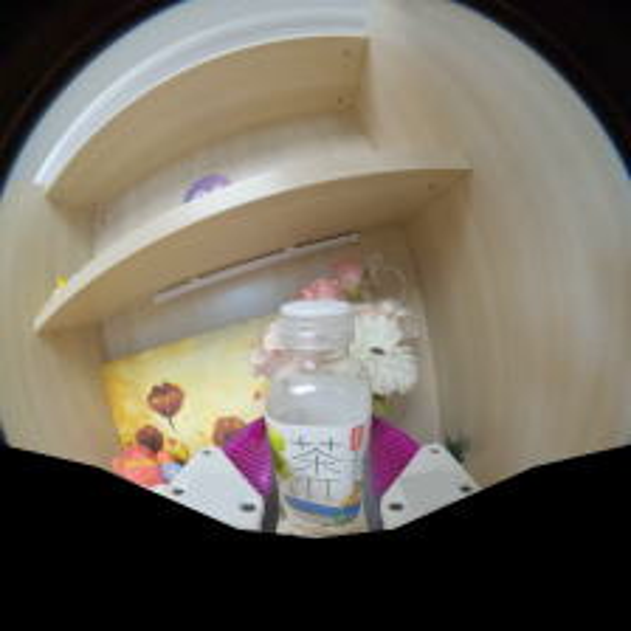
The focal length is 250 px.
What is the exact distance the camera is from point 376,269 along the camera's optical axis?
0.428 m

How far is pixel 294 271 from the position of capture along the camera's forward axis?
1.450 feet

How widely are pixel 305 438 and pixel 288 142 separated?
0.533 metres

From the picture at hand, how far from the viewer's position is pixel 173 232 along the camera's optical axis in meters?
0.195

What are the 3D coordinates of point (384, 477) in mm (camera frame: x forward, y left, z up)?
(81, -28, -66)

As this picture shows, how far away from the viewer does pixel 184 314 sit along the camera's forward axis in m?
0.445

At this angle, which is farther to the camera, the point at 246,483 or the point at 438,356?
the point at 438,356

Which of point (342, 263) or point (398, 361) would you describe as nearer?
point (398, 361)

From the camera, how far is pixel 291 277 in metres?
0.442

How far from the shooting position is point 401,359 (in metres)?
0.252

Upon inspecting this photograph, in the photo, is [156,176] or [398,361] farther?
[156,176]

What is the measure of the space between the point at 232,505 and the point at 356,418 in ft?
0.212

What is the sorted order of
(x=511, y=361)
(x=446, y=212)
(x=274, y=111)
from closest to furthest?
(x=511, y=361)
(x=446, y=212)
(x=274, y=111)

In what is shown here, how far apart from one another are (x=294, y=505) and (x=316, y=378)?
0.285 ft

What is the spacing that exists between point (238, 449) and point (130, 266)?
252 mm

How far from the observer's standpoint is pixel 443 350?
39.6 cm

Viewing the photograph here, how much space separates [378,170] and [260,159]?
352 millimetres

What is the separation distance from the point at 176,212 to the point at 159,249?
0.052 metres

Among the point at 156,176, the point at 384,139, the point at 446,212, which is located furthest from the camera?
the point at 156,176

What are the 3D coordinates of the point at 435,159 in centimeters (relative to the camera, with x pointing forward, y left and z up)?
(18.5, -11.7, 15.3)

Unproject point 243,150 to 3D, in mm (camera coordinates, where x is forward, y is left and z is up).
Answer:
(427, 156, 353)

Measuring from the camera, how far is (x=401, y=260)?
439 mm

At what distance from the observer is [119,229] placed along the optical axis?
0.434 metres
